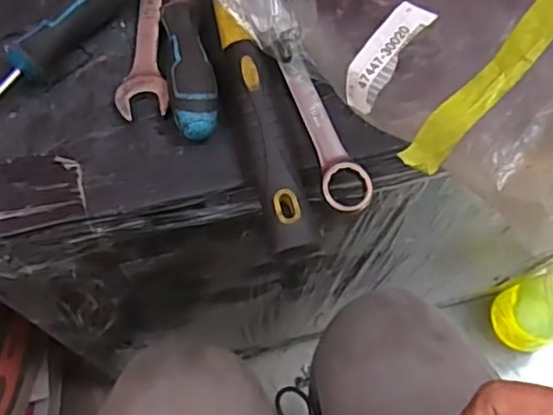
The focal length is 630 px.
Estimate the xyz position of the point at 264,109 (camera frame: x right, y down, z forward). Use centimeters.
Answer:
(-0.7, -5.6, 35.4)

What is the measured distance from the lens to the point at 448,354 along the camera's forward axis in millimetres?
446

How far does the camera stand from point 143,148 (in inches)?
14.42

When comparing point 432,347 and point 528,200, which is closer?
point 528,200

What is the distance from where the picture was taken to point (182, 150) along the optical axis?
0.366m

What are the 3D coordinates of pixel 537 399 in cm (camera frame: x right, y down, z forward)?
(11.8, 8.6, 29.7)

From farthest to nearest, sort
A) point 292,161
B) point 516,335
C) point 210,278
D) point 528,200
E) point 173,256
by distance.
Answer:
point 516,335
point 210,278
point 173,256
point 292,161
point 528,200

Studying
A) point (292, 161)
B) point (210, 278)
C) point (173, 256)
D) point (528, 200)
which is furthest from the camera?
point (210, 278)

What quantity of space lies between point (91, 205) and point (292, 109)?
13.0 centimetres

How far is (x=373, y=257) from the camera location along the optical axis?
1.868 feet

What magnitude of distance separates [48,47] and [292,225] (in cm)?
18.4

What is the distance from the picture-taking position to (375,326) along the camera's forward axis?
46.3cm

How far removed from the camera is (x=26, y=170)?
1.168ft

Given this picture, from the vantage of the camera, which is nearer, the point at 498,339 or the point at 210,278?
the point at 210,278

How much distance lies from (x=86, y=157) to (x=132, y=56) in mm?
75

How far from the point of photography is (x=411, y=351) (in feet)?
1.463

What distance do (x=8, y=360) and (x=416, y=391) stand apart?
0.433 m

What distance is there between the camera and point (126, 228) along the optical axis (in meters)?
0.363

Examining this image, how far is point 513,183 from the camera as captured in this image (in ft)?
0.803

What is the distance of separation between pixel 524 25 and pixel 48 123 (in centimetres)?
26.7

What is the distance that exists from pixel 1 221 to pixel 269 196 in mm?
150

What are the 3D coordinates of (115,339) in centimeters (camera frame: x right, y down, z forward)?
(-15.6, 12.7, 60.8)

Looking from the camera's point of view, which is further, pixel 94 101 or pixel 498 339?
pixel 498 339
